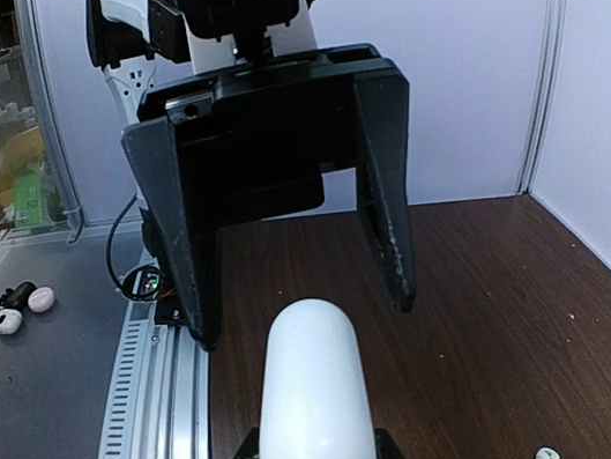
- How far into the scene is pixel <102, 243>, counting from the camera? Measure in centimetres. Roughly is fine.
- 68 cm
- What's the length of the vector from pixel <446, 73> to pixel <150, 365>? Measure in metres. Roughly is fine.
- 0.71 m
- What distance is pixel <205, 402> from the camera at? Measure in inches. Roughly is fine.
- 16 in
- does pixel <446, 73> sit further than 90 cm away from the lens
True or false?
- False
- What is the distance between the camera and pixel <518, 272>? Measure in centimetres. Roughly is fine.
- 58 cm
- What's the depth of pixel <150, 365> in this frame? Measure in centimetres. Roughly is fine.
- 45 cm
